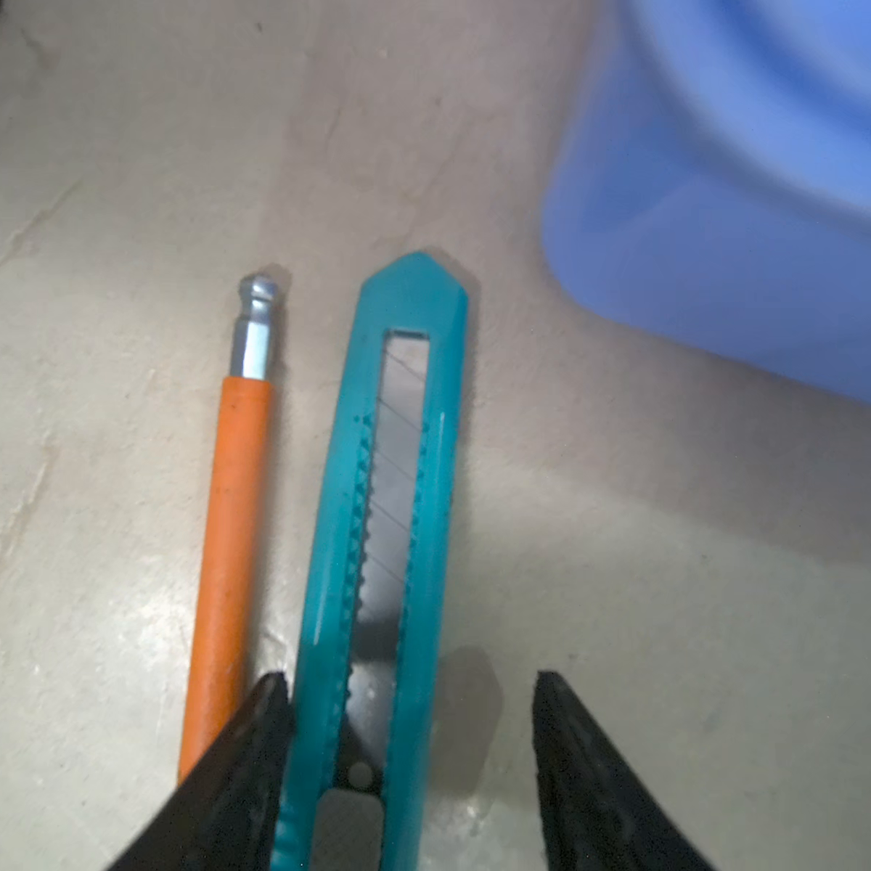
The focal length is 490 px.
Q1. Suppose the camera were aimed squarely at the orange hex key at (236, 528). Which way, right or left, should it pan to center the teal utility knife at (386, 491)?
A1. right

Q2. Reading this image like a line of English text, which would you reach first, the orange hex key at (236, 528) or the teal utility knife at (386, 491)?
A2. the orange hex key

